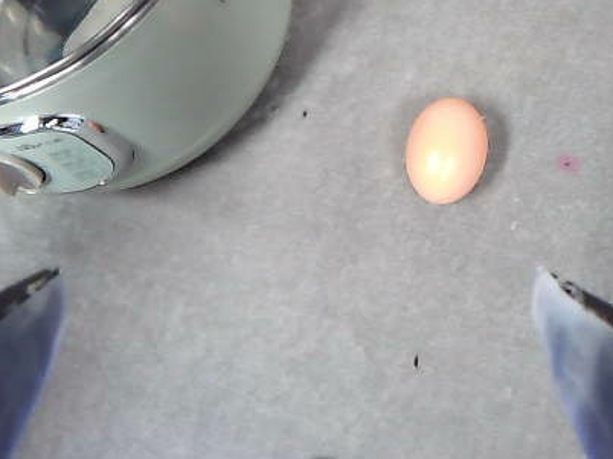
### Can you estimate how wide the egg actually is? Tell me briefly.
Looks like 0.04 meters.

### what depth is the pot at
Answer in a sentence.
That's 0.37 meters.

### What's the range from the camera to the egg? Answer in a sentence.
The depth is 0.36 meters.

